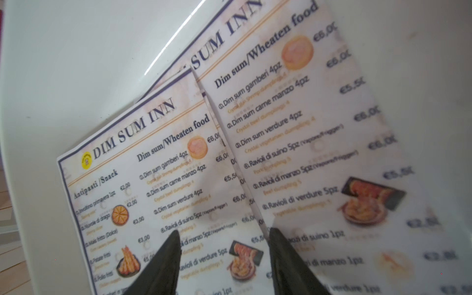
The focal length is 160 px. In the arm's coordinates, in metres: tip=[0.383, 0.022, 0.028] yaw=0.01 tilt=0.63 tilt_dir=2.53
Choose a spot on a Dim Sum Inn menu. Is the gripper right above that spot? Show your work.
Dim Sum Inn menu: pixel (150, 178)
Spot straight below the gripper: (231, 235)
Offset right in the picture ≈ -0.056 m
Offset up in the picture ≈ 0.027 m
Picture right, in the arm's axes = (cos(yaw), sin(yaw)) = (cos(0.01), sin(0.01)) = (1.000, 0.010)
Picture up, in the arm's axes = (-sin(yaw), cos(yaw)) = (-0.010, 1.000)
Move = offset right * picture right + offset up * picture up = -0.056 * (1.000, 0.010) + 0.027 * (-0.010, 1.000) = (-0.056, 0.026) m
New position = tip + move = (0.383, 0.022) + (-0.056, 0.026) = (0.327, 0.048) m
Distance to move = sqrt((-0.056)^2 + 0.026^2) = 0.062 m
Lined up (within 0.02 m)? 0.062 >= 0.02, so no
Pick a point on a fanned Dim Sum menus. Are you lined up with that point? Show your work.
Fanned Dim Sum menus: pixel (277, 151)
Spot straight below the gripper: (231, 235)
Offset right in the picture ≈ 0.023 m
Offset up in the picture ≈ 0.048 m
Picture right, in the arm's axes = (cos(yaw), sin(yaw)) = (cos(0.01), sin(0.01)) = (1.000, 0.010)
Picture up, in the arm's axes = (-sin(yaw), cos(yaw)) = (-0.010, 1.000)
Move = offset right * picture right + offset up * picture up = 0.023 * (1.000, 0.010) + 0.048 * (-0.010, 1.000) = (0.023, 0.048) m
New position = tip + move = (0.383, 0.022) + (0.023, 0.048) = (0.406, 0.070) m
Distance to move = sqrt(0.023^2 + 0.048^2) = 0.053 m
Lined up (within 0.02 m)? 0.053 >= 0.02, so no
